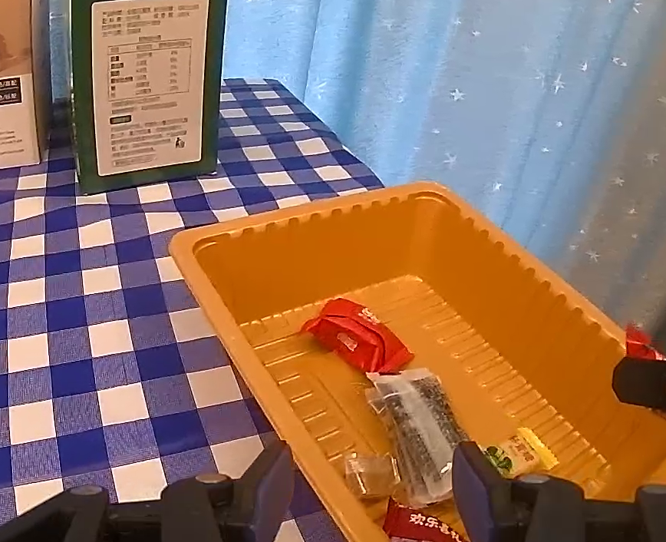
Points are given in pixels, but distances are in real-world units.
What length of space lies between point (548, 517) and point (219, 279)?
0.287m

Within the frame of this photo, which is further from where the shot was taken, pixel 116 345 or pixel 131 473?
pixel 116 345

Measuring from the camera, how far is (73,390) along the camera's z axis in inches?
12.13

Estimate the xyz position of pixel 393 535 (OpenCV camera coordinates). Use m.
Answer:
(0.027, 0.126, 0.252)

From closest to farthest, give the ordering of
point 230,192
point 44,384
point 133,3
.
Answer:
1. point 44,384
2. point 133,3
3. point 230,192

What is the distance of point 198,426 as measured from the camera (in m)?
0.303

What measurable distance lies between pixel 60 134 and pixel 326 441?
1.457 feet

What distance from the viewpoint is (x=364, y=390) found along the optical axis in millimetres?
340

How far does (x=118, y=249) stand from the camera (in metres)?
0.409

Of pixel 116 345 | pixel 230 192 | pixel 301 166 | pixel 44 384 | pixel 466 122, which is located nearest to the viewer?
pixel 44 384

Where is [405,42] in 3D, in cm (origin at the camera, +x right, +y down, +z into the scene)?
(9.9, -33.0, 77.6)

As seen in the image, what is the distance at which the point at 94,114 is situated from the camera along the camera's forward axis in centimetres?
42.6

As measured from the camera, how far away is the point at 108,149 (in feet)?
1.474

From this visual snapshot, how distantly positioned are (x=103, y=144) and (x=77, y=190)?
0.054 metres

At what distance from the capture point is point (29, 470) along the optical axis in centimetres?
26.1

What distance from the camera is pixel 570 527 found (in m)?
0.076

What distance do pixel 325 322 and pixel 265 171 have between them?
0.230m

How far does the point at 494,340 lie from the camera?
0.382 metres

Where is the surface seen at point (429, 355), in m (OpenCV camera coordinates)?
(0.063, 0.055, 0.371)

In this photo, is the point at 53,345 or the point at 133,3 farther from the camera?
the point at 133,3

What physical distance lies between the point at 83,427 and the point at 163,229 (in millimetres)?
184

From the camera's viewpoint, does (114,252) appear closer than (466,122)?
Yes
